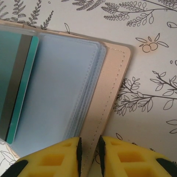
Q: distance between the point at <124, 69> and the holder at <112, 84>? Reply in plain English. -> Roughly 0.5 inches.
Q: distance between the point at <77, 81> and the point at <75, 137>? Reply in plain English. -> Roughly 1.4 inches.
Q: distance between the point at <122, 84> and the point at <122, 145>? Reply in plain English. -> Roughly 1.5 inches.
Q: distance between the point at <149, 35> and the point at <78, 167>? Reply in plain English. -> Roughly 3.5 inches.
